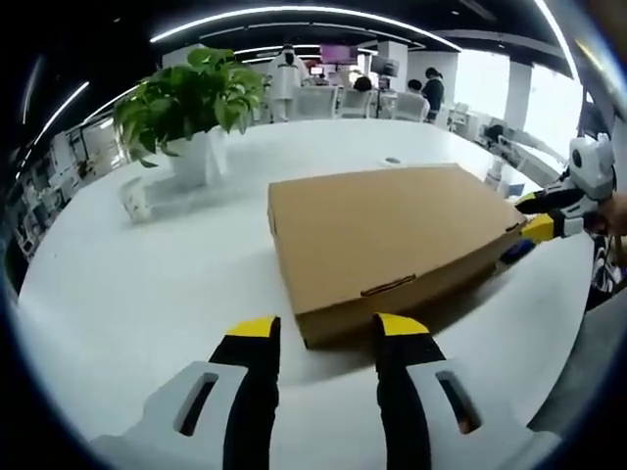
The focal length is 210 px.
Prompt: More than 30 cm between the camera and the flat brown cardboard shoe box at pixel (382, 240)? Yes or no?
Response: no

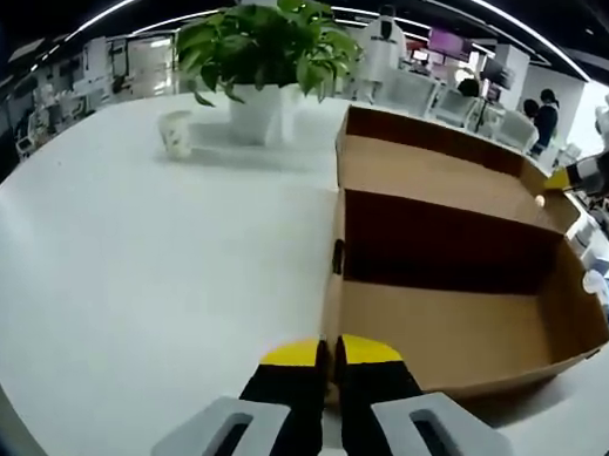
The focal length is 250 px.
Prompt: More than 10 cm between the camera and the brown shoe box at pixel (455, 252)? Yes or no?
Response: yes

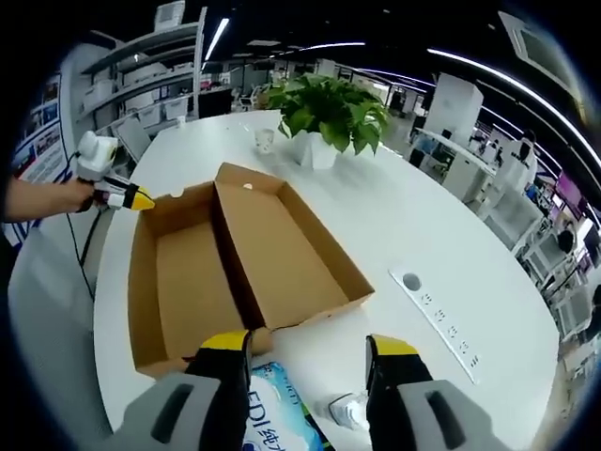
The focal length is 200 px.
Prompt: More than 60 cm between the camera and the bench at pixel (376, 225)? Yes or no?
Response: no

